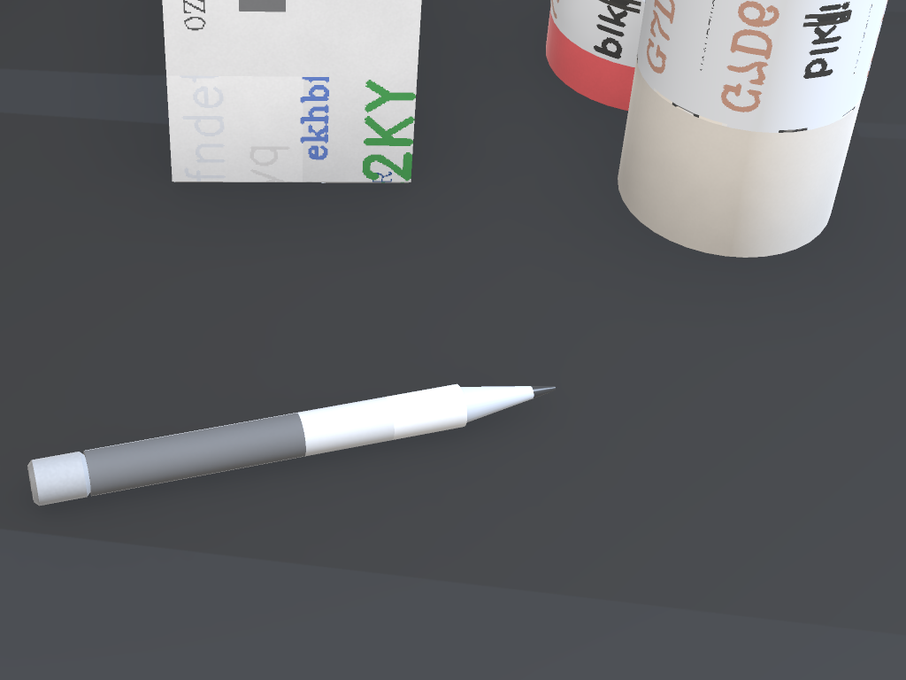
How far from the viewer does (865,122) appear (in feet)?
1.648

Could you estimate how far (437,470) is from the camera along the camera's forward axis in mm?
381

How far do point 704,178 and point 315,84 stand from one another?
4.11 inches

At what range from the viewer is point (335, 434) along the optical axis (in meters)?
0.377

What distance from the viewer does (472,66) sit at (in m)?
0.512

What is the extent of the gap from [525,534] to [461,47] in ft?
0.663

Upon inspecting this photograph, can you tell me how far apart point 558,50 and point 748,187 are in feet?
0.319

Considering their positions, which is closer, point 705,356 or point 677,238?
point 705,356

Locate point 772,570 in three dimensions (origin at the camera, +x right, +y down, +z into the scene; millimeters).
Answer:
(70, 50, 365)

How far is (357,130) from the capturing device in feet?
1.477

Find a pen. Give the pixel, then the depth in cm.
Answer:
[266, 440], 37.3 cm

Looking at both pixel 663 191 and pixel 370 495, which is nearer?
pixel 370 495

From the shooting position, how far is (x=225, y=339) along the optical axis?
41.0 centimetres

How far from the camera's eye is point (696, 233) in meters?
0.446

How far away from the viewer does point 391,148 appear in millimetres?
455

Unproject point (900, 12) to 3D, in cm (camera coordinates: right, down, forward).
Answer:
(14.7, -10.8, 55.4)

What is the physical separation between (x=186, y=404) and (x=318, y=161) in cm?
9.3

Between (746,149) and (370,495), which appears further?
(746,149)
